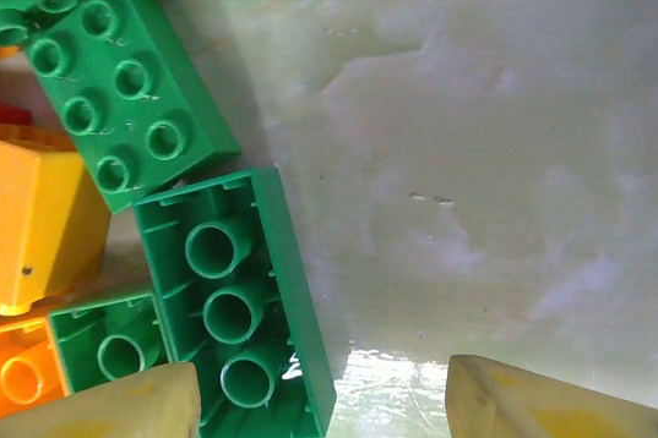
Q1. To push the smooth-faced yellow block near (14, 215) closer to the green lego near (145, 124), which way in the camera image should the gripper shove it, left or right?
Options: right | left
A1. right

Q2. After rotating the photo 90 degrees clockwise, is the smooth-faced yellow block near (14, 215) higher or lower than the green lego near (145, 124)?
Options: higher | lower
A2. higher

